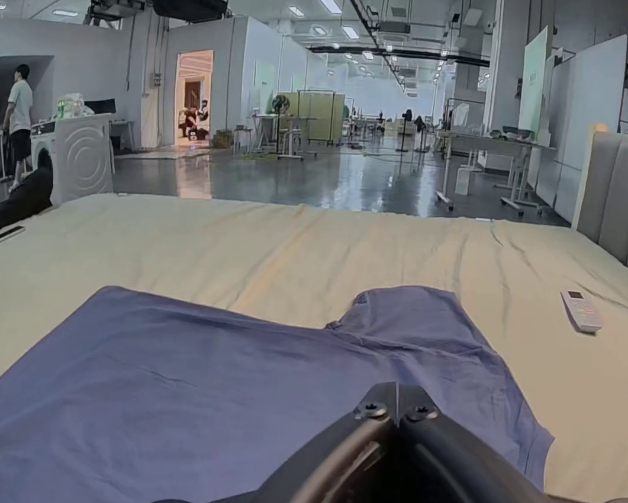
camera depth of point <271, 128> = 6452 millimeters.
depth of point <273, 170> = 4804 millimeters.
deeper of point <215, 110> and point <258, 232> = Point <215, 110>.
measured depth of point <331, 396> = 356 millimeters.
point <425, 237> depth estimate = 819 millimeters.
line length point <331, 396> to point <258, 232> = 567 millimeters.
